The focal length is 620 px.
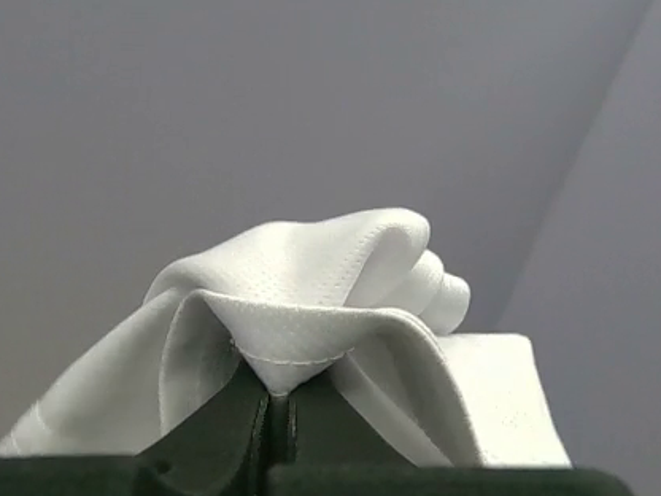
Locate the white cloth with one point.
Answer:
(310, 298)

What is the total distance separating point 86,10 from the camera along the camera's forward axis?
0.482 meters

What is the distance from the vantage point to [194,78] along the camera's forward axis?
0.522 m

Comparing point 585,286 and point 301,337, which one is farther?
point 585,286

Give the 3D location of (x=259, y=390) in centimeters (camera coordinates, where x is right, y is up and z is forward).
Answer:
(-1.2, -2.4, 10.5)

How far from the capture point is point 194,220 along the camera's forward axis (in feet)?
1.887

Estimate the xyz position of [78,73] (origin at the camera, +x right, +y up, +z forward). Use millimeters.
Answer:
(-204, 141, 502)

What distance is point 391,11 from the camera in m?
0.532

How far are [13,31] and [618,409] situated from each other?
2.077 ft

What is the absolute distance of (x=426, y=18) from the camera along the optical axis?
54.0 centimetres

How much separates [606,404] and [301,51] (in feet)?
1.446

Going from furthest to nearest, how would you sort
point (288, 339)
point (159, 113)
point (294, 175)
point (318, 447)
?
point (294, 175) → point (159, 113) → point (288, 339) → point (318, 447)

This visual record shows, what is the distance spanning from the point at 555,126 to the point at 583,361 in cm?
22.9

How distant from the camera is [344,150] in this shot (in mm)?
575

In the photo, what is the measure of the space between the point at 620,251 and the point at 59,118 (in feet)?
1.667

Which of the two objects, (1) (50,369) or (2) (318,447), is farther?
(1) (50,369)

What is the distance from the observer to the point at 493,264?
66.2cm

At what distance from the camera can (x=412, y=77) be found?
560 millimetres
